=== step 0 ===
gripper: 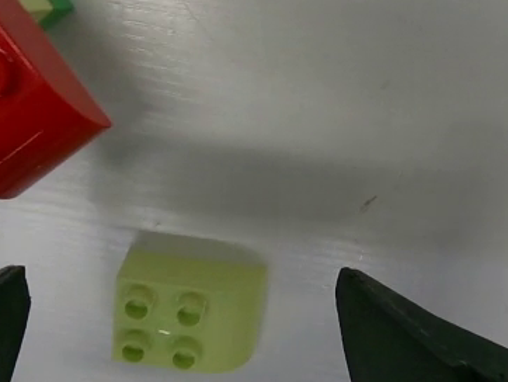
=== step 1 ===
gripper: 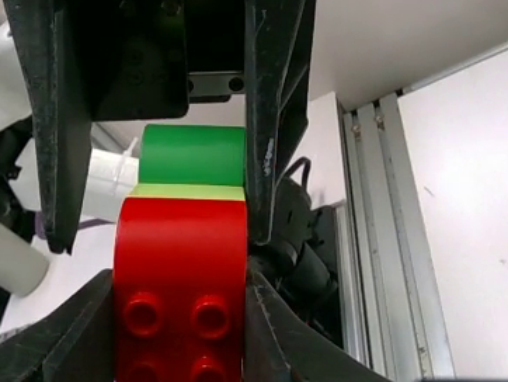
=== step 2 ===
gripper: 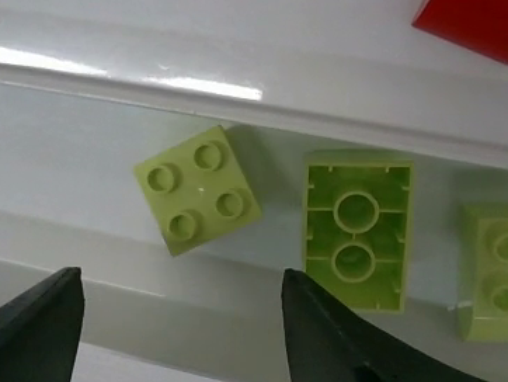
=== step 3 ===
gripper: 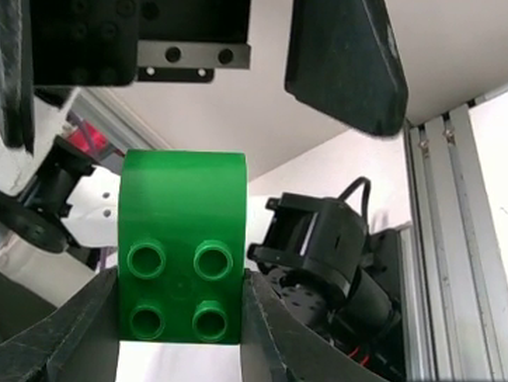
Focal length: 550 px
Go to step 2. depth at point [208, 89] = 0.185 metres
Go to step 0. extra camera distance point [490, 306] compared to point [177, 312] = 0.026 metres
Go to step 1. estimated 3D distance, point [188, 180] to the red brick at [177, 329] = 0.047 metres
